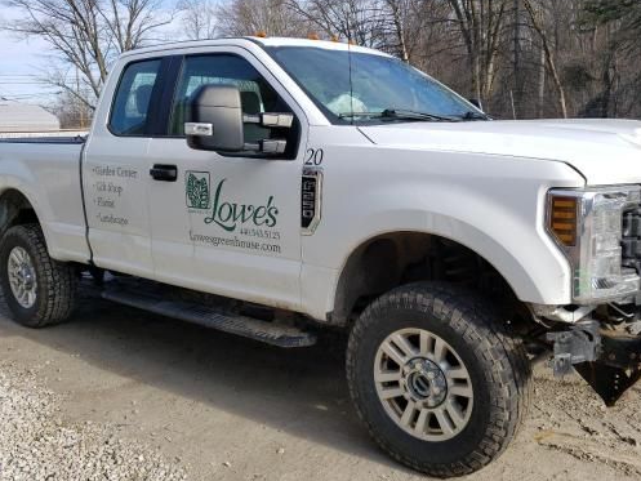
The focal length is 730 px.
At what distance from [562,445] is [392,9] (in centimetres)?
2328

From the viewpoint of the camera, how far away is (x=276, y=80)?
4132mm

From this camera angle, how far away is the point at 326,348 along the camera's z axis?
549cm

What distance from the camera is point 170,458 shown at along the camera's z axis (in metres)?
3.78

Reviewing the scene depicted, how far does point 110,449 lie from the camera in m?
3.90

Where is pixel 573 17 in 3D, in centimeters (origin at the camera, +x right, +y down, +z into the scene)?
(1087, -960, 3099)

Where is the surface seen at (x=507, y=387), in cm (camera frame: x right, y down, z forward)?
(82, 65, 320)

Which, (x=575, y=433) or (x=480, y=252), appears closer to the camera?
(x=480, y=252)

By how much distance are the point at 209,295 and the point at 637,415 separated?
2727mm

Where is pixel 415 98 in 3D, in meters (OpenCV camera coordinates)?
(0.60, -0.89, 4.58)

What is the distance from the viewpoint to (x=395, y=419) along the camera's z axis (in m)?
3.57

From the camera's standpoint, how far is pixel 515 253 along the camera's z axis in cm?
305

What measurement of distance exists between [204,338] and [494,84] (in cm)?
2505

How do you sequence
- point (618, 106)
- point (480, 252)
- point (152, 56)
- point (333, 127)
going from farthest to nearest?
point (618, 106) > point (152, 56) > point (333, 127) > point (480, 252)

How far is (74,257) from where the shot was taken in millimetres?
5659

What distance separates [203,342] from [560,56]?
2877 cm

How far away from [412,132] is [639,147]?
3.44ft

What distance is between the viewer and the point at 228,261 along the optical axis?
431 cm

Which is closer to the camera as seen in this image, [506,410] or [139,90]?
[506,410]

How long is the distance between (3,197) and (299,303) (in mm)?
3768

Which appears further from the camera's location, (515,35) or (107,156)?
(515,35)

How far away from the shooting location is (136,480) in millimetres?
3557

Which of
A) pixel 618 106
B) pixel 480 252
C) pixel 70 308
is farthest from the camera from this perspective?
pixel 618 106
